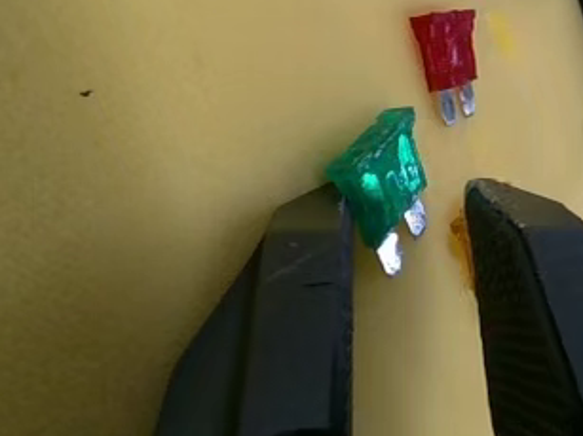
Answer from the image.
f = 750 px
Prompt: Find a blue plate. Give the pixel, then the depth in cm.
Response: No blue plate in this image

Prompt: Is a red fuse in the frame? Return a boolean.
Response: True

